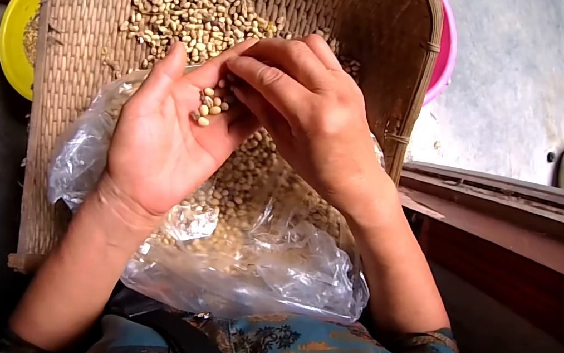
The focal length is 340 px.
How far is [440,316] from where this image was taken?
311 millimetres

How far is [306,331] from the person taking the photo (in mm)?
227

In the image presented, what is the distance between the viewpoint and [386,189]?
26.4 centimetres

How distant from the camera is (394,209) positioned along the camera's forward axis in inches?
10.71

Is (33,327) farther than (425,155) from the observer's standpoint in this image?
No

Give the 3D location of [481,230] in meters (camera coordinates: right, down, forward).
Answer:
(0.279, 0.070, 0.413)

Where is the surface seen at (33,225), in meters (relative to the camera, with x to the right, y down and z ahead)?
(-0.280, 0.057, 0.314)

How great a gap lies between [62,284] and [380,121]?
34.5 cm

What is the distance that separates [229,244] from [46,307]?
7.17 inches

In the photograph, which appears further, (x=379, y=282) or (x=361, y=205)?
(x=379, y=282)

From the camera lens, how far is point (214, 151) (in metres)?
0.255

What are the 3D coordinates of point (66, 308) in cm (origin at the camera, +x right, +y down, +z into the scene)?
(-17.2, 11.0, 22.6)

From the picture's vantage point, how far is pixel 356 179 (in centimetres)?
24.6

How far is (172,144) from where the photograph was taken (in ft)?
0.787

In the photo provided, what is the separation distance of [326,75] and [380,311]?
9.03 inches

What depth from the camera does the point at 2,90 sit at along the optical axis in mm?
666

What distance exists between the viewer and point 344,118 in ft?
0.703

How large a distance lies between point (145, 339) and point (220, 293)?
0.095 meters

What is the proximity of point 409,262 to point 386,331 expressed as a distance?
8.8 centimetres

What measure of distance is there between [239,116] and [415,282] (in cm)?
21.4
